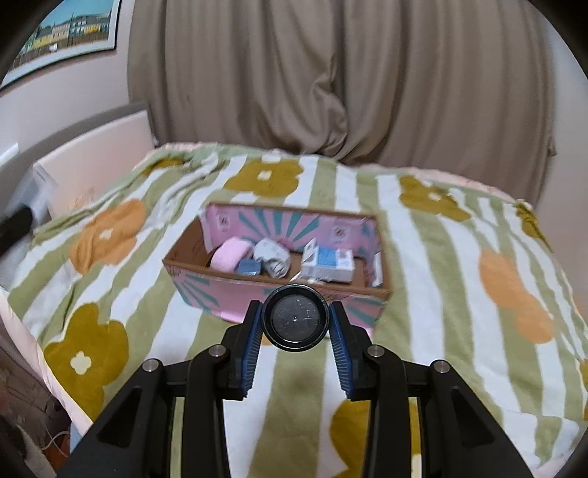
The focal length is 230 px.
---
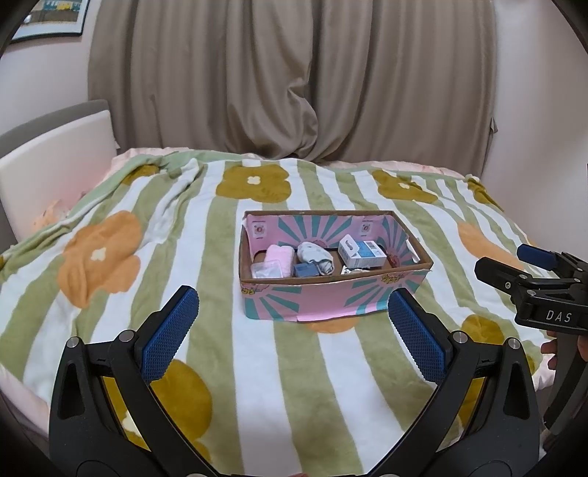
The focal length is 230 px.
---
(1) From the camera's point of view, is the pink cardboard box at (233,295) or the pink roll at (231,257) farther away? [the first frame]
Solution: the pink roll
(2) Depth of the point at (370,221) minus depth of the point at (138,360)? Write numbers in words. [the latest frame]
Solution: thirty-six centimetres
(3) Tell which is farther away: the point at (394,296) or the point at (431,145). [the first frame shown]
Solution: the point at (431,145)
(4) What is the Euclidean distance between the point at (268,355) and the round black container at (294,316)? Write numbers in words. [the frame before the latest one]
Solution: twenty-two centimetres
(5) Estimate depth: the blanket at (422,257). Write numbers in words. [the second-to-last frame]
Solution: forty-two centimetres
